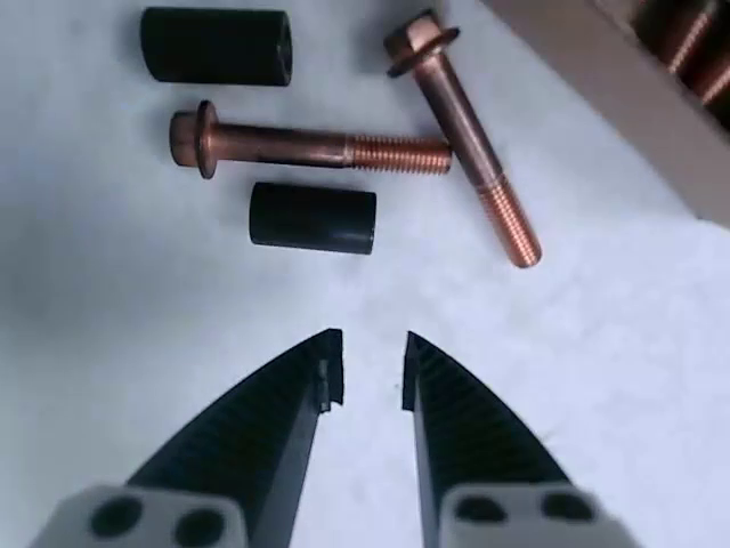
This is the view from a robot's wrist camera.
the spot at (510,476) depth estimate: 0.085 m
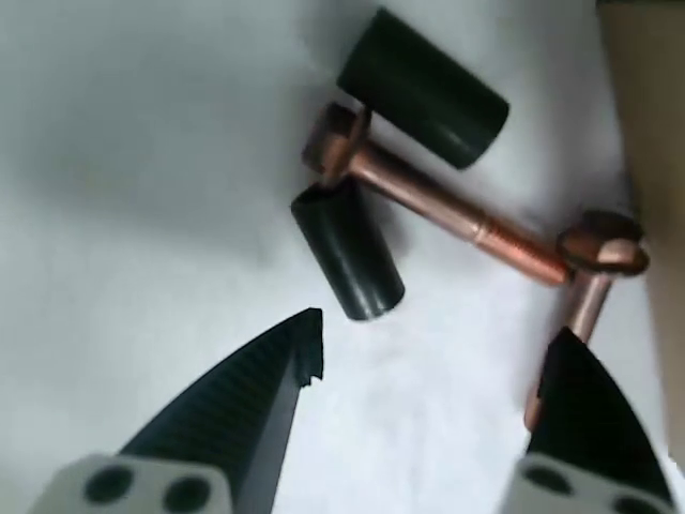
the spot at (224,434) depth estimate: 0.088 m
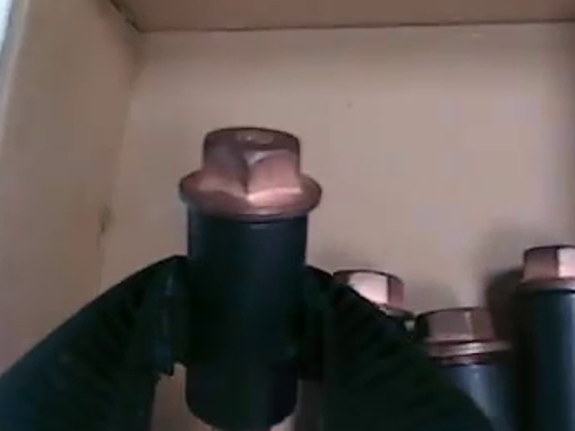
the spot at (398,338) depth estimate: 0.116 m
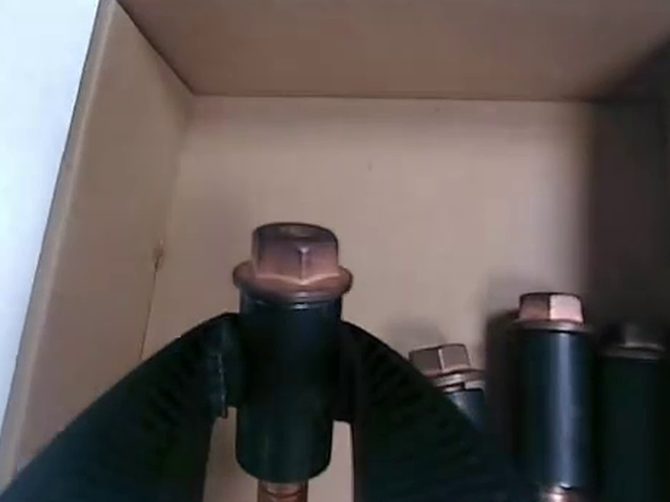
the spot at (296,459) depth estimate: 0.130 m
